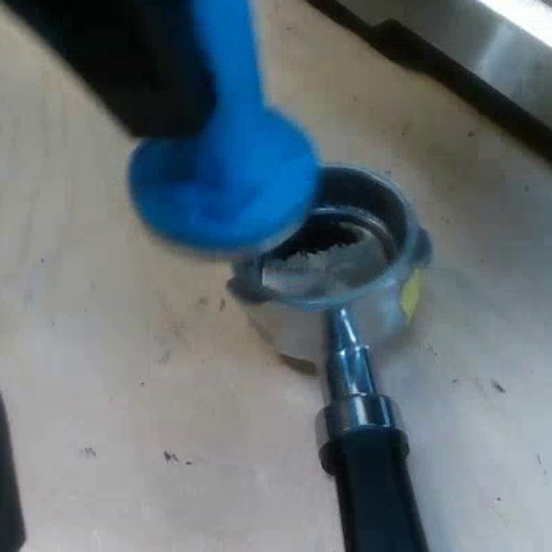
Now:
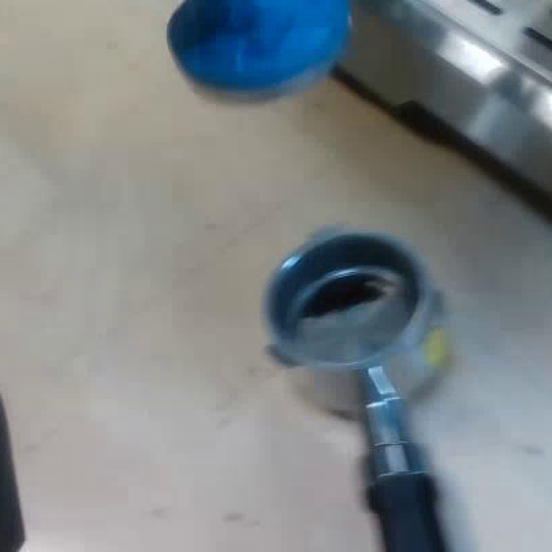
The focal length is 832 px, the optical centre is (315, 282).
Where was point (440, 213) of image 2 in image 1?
[411, 143]
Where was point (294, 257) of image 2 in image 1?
hidden
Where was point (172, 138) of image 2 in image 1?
hidden
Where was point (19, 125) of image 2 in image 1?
out of view
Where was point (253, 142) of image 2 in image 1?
hidden
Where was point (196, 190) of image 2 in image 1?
hidden
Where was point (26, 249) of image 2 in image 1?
out of view
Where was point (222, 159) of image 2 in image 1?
hidden
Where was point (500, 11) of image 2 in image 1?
out of view
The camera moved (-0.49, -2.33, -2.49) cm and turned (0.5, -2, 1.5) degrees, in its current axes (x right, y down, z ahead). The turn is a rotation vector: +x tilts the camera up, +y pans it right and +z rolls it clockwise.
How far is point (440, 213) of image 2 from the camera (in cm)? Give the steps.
Same point in image 1: (411, 143)
Lens distortion: small
Without the rotation = (411, 143) rotated by (-0.5, 2, -1.5) degrees = (437, 147)
Shift in y = 147 − 213 = -66 px
Pixels from centre = 147 − 282 = -135 px
Depth = (focal length × move down − pixels from centre × move ahead) ÷ shift = (832 × (-2.33) − (-135) × (-2.49)) ÷ (-66) = (-1938.56 − 336.15) ÷ (-66) = -2274.71 ÷ (-66) = 34.5 cm
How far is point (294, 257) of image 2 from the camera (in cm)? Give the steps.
Same point in image 1: hidden, so can't triangulate
Estimated depth ≈ 29.6 cm
